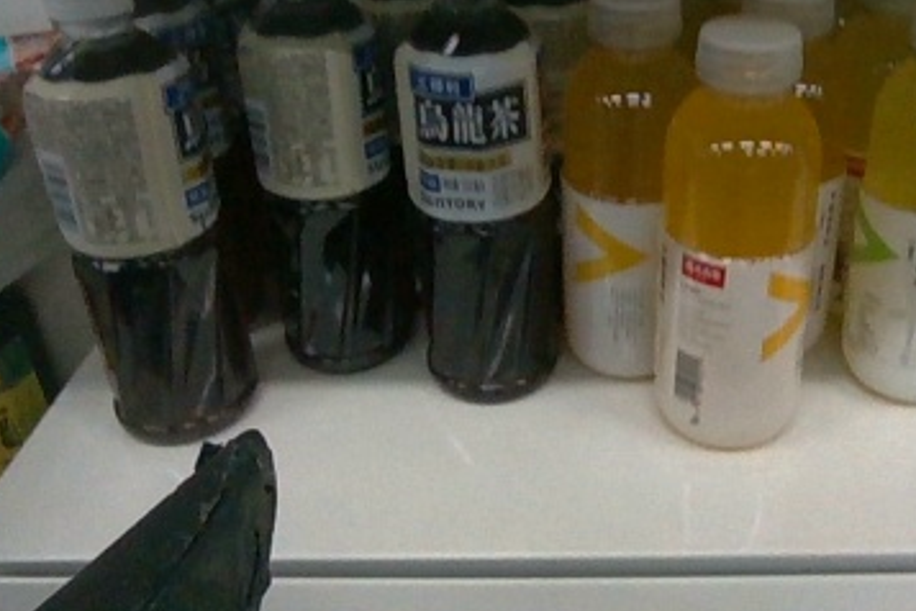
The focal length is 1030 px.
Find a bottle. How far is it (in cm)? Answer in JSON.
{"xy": [745, 147], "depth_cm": 39.4}
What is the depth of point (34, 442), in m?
0.465
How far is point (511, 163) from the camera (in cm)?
42.8
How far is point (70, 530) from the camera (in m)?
0.422
